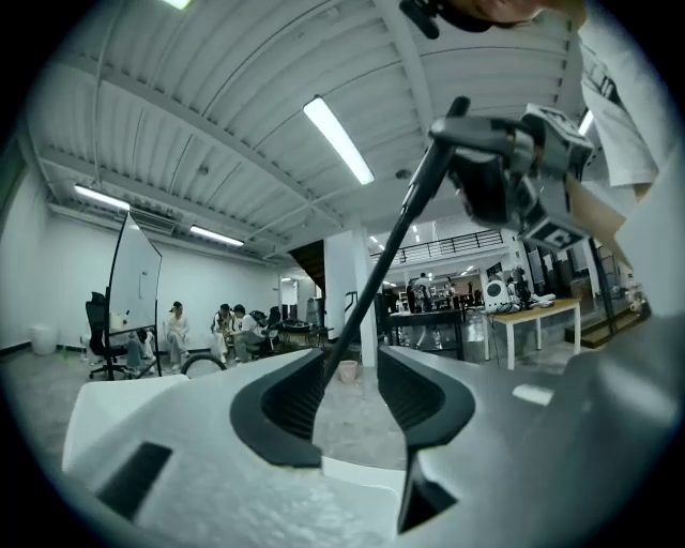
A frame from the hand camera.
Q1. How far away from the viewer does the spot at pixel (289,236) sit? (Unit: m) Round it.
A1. Around 3.9 metres.

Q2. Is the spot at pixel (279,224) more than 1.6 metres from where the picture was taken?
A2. Yes

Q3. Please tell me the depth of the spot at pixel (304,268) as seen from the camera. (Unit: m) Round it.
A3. Close to 4.8 metres.

